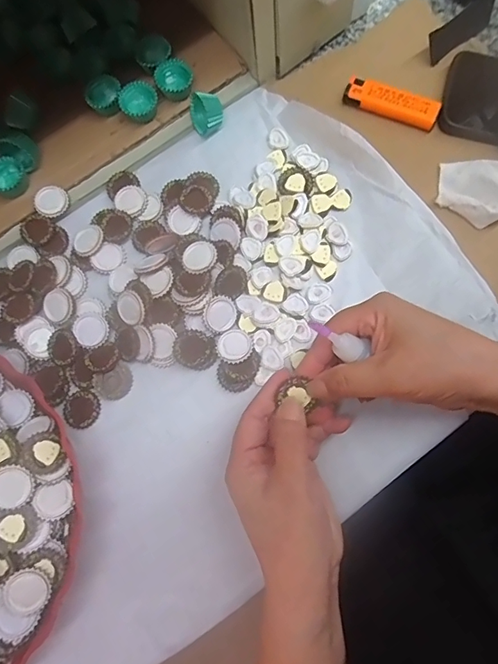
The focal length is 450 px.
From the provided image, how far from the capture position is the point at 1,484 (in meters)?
0.290

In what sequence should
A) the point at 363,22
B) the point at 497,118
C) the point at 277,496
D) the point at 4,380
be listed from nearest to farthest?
the point at 277,496
the point at 4,380
the point at 497,118
the point at 363,22

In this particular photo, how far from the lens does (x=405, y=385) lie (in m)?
0.264

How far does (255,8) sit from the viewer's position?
334 mm

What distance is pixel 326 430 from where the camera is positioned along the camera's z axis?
30.2 centimetres

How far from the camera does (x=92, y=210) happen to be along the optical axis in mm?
383

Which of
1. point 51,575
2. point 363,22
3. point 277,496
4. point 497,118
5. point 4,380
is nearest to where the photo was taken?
point 277,496

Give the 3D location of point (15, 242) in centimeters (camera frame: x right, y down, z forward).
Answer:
(-19.6, -7.5, 37.7)

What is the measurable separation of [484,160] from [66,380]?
381 millimetres

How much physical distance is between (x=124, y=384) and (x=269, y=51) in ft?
0.979

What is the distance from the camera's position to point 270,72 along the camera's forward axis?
1.303 feet

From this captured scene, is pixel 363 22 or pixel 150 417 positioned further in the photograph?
pixel 363 22

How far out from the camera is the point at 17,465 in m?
0.296

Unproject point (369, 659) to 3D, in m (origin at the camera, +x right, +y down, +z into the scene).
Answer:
(0.092, 0.249, 0.342)

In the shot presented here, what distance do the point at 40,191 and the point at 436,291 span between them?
1.091 ft

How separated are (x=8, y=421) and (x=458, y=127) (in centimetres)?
42.3

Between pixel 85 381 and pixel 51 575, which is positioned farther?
pixel 85 381

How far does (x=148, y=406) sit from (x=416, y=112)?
32.3cm

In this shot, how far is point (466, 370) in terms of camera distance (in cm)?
25.7

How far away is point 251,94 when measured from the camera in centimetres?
39.8

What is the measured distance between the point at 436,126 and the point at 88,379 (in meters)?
0.352

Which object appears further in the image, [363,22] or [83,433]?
[363,22]

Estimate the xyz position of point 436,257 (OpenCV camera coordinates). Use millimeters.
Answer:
(145, -58, 346)
